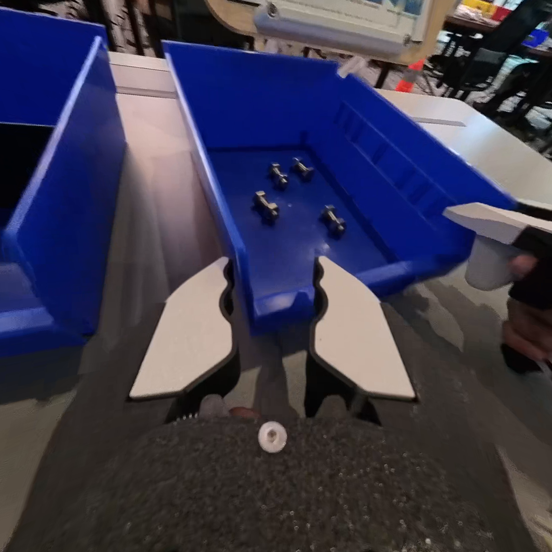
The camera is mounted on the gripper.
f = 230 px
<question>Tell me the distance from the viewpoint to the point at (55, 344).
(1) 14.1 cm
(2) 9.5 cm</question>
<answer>1</answer>
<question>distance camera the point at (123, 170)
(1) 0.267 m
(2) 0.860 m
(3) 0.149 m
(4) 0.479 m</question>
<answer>1</answer>
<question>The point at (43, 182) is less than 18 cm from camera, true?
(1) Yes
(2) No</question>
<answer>1</answer>
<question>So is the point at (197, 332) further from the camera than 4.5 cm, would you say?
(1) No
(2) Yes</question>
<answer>2</answer>
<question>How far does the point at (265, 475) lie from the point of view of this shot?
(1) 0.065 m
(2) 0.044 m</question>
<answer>2</answer>
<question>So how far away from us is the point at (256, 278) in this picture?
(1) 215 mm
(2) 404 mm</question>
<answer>1</answer>
